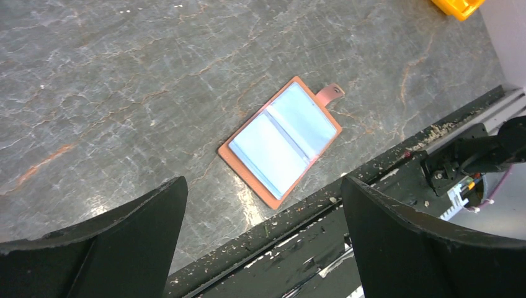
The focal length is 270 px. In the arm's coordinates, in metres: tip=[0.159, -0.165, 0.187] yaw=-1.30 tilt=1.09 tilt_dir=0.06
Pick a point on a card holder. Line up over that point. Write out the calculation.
Card holder: pixel (271, 151)
Where the gripper would land: (207, 189)
Offset right in the picture ≈ 0.077 m
Offset up in the picture ≈ 0.048 m
Picture right, in the arm's axes = (cos(yaw), sin(yaw)) = (cos(-1.30), sin(-1.30)) = (0.267, -0.964)
Picture up, in the arm's axes = (-sin(yaw), cos(yaw)) = (0.964, 0.267)
Move = offset right · picture right + offset up · picture up = 0.077 · (0.267, -0.964) + 0.048 · (0.964, 0.267) = (0.067, -0.061) m
New position = tip + move = (0.159, -0.165) + (0.067, -0.061) = (0.226, -0.226) m
Distance to move = √(0.067² + (-0.061)²) = 0.091 m
Lined up already (within 0.02 m)? 0.091 ≥ 0.02, so no
